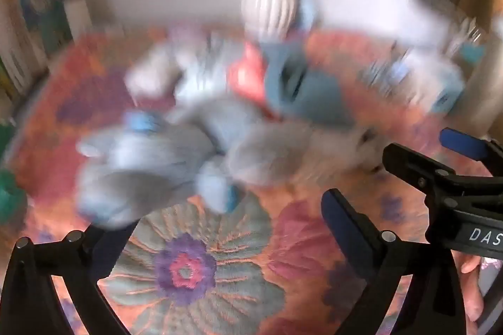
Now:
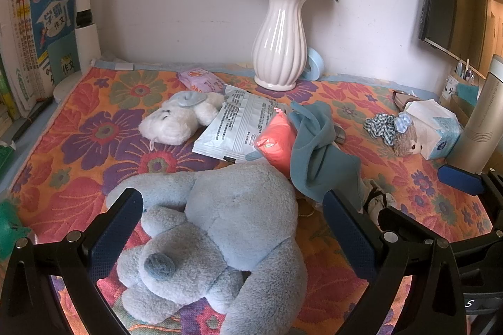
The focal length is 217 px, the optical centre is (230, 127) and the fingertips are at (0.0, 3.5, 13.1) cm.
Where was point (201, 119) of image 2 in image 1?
[181, 66]
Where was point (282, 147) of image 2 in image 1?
[255, 76]
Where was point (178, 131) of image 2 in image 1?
[159, 79]
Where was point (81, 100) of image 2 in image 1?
[73, 67]
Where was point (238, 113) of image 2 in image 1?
[219, 57]
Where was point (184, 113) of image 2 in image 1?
[165, 62]
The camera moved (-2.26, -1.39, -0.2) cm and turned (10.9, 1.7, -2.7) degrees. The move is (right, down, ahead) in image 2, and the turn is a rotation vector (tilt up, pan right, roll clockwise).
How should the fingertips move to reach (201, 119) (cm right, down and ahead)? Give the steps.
Same point in image 1: (181, 66)
Lens distortion: small
Corrected for the turn = (181, 66) rotated by (-10.9, -1.7, 2.7) degrees = (178, 106)
Disparity in x = 178 − 201 = -23 px
Pixels from centre = 178 − 230 = -52 px
Depth = (focal length × move right − pixels from centre × move ahead) ÷ disparity = (217 × (-2.26) − (-52) × (-0.2)) ÷ (-23) = (-490.42 − 10.4) ÷ (-23) = -500.82 ÷ (-23) = 21.8 cm
Right of the camera = (x − centre x) × depth ÷ focal length = (201 − 230) × 21.8 ÷ 217 = -2.9 cm
Down from the camera = (y − centre y) × depth ÷ focal length = (119 − 127) × 21.8 ÷ 217 = -0.8 cm
From the fingertips = (right, down, depth) − fingertips = (-2.9, -0.8, 21.8) − (0.0, 3.5, 13.1) = (-2.9, -4.3, 8.7) cm
Between the fingers? no
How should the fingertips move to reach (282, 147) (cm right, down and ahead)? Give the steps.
Same point in image 1: (255, 76)
Lens distortion: small
Corrected for the turn = (255, 76) rotated by (-10.9, -1.7, 2.7) degrees = (249, 119)
Disparity in x = 249 − 282 = -33 px
Pixels from centre = 249 − 230 = 19 px
Depth = (focal length × move right − pixels from centre × move ahead) ÷ disparity = (217 × (-2.26) − 19 × (-0.2)) ÷ (-33) = (-490.42 − (-3.8)) ÷ (-33) = -486.62 ÷ (-33) = 14.7 cm
Right of the camera = (x − centre x) × depth ÷ focal length = (282 − 230) × 14.7 ÷ 217 = 3.5 cm
Down from the camera = (y − centre y) × depth ÷ focal length = (147 − 127) × 14.7 ÷ 217 = 1.4 cm
From the fingertips = (right, down, depth) − fingertips = (3.5, 1.4, 14.7) − (0.0, 3.5, 13.1) = (3.5, -2.1, 1.6) cm
Between the fingers? no
